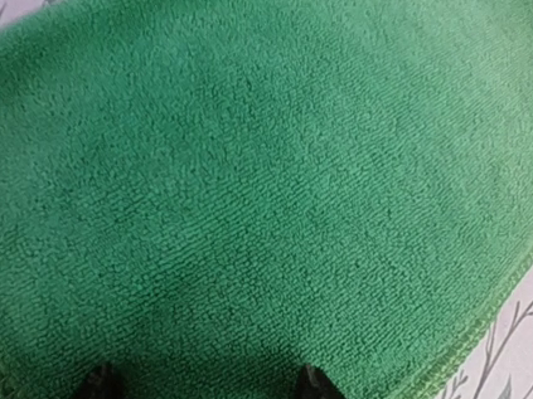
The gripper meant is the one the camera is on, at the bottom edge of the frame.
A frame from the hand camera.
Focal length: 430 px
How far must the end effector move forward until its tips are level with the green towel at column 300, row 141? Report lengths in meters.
0.040 meters
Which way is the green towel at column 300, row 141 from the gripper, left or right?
right
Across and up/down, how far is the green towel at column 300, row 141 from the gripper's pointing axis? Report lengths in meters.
0.024 meters right and 0.046 meters up
